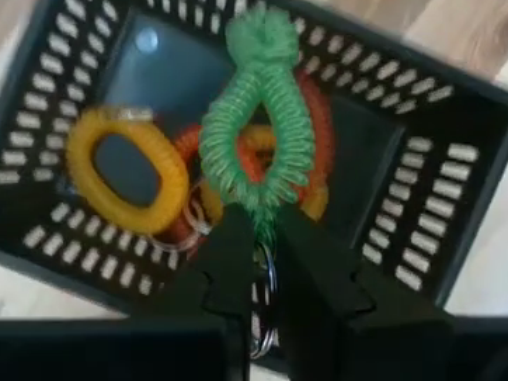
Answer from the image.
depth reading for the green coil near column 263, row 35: 0.135 meters
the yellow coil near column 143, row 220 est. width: 0.054 meters
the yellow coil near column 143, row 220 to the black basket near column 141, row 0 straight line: 0.086 meters
